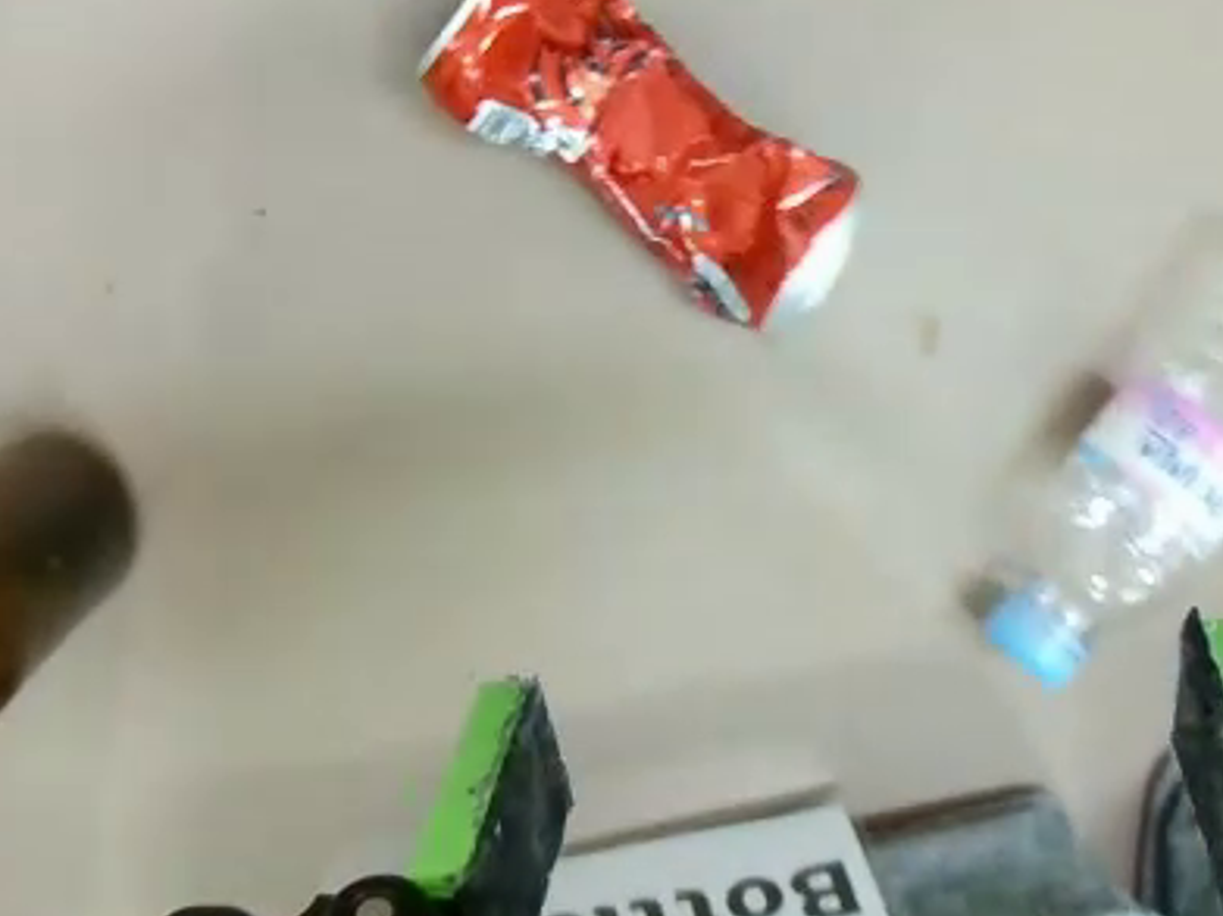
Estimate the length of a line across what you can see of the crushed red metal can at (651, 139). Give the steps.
True span: about 12.3 cm
Edge pixels: (466, 0), (836, 278)
Apparent span = sqrt((836 - 466)^2 + (278 - 0)^2) = 463 px
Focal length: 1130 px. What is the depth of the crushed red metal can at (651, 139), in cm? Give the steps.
Depth = focal length * true span / apparent span = 1130 * 12.3 / 463 = 30.0 cm
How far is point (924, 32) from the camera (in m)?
0.346
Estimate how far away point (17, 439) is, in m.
0.311
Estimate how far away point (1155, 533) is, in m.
0.324
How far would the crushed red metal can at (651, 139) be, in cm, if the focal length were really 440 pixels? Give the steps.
Depth = focal length * true span / apparent span = 440 * 12.3 / 463 = 11.7 cm
